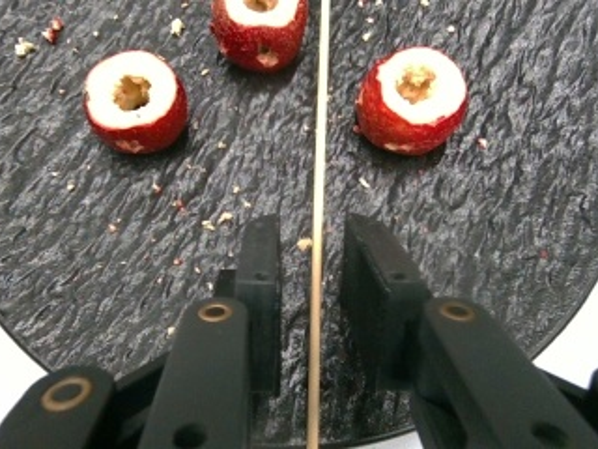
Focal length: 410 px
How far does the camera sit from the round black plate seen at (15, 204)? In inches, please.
4.4 in.
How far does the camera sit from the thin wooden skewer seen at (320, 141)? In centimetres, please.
13.1 cm.
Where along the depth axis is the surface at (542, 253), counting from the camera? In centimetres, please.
11.6 cm.
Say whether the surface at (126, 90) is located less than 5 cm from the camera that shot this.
No.
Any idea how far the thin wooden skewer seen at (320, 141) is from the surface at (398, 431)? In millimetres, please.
85 mm.
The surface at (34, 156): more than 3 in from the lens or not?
Yes.
